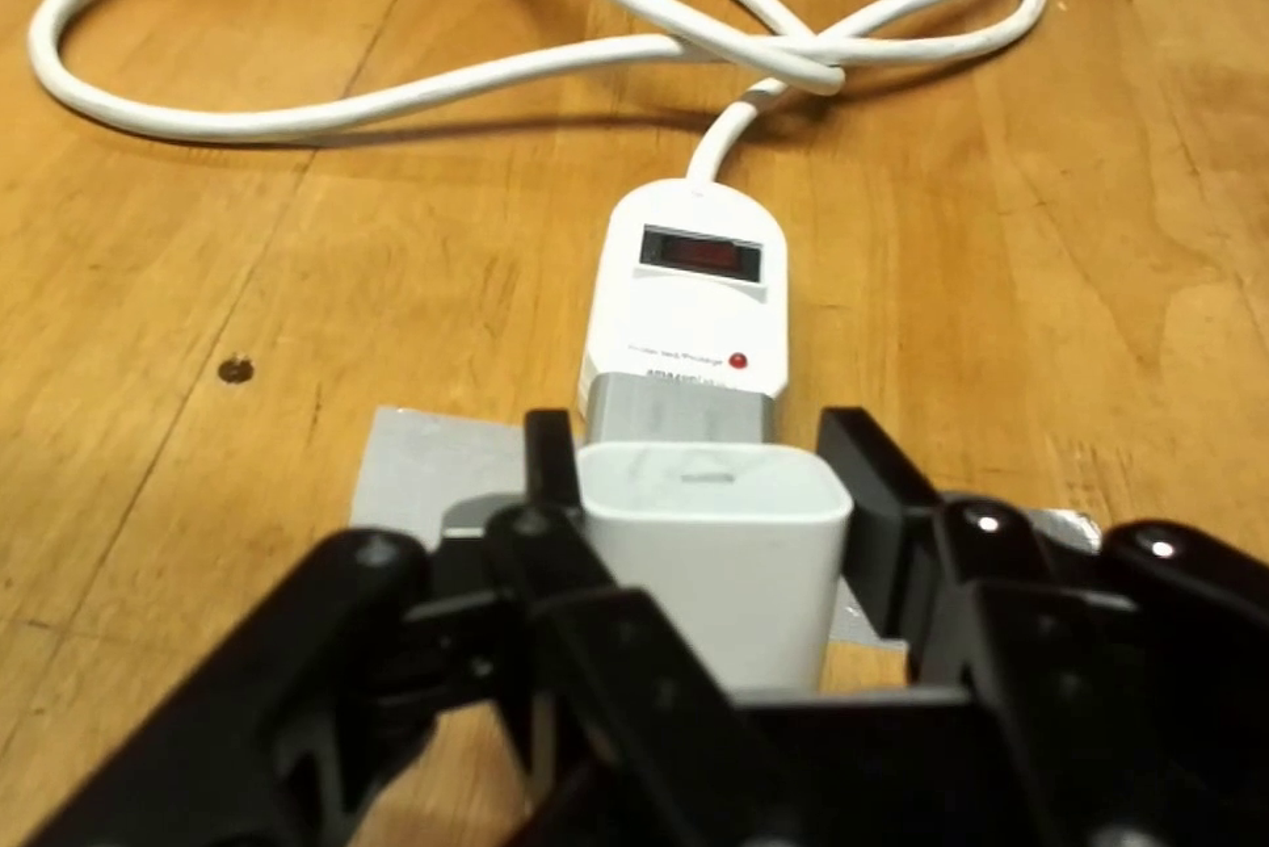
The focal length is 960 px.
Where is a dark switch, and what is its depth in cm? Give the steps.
Location: (702, 252)
Edge pixels: (642, 244), (760, 263)
Size in pixels = √((760 − 642)² + (263 − 244)²) = 120 px
Real size ≈ 3.2 cm
Distance = focal length × real size ÷ size in pixels = 960 × 3.2 ÷ 120 = 25.6 cm
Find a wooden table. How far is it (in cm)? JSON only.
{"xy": [36, 346], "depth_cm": 26.5}
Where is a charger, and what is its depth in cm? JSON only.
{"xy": [723, 542], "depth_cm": 14.9}
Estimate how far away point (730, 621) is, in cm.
15.5
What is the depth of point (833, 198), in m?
0.329
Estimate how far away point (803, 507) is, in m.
0.150
